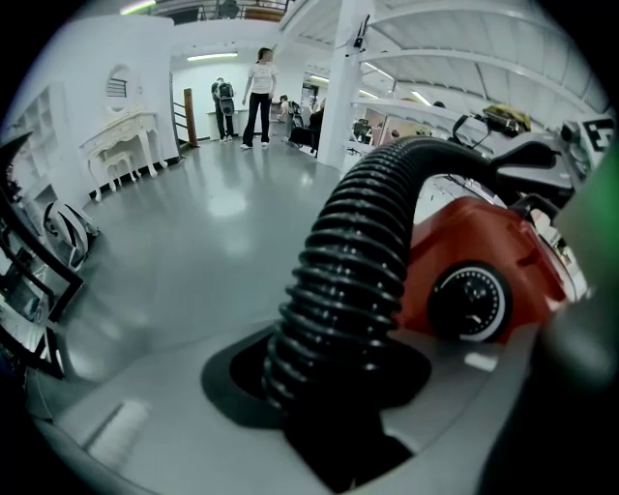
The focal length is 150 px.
In camera coordinates, the spot at (247, 210) has a depth of 74 cm.
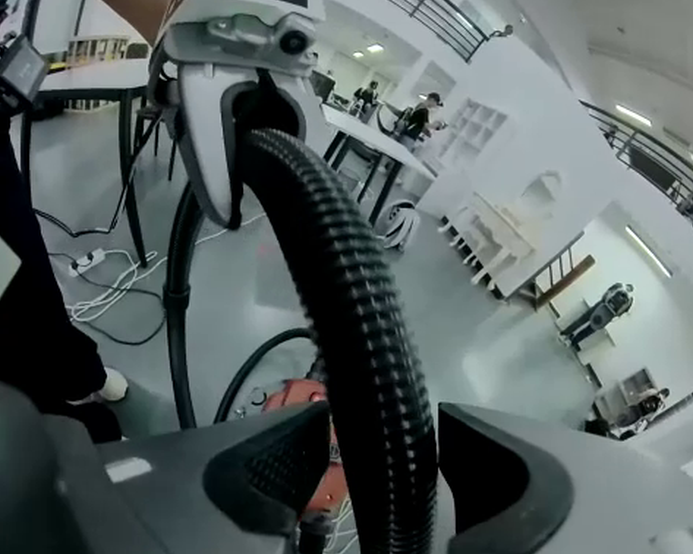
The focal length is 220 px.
In camera coordinates, the spot at (226, 245) has a depth of 120 cm.
